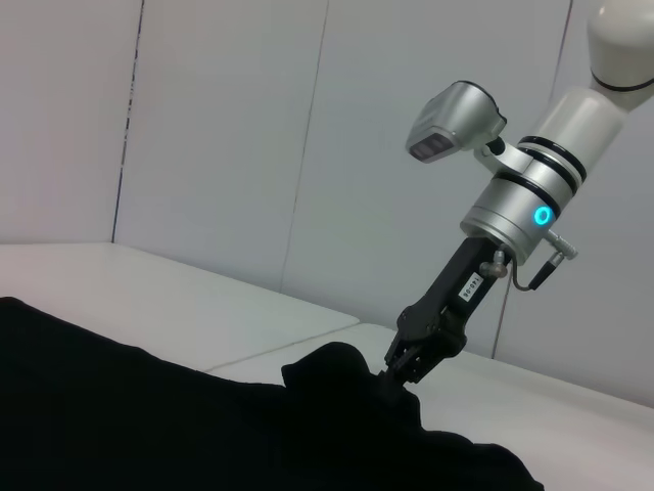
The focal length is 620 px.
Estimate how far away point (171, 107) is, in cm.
109.0
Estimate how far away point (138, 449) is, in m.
0.45
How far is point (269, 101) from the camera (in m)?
1.01
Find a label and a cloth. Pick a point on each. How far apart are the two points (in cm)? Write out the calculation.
Label: at (475, 280), depth ≈ 51.7 cm
Cloth: at (92, 406), depth ≈ 49.6 cm
Offset in the image plane ≈ 32.4 cm
Depth offset = 51.7 - 49.6 = 2.1 cm
Distance = √(offset in the image plane² + depth offset²) = √(32.4² + 2.1²) = 32.5 cm
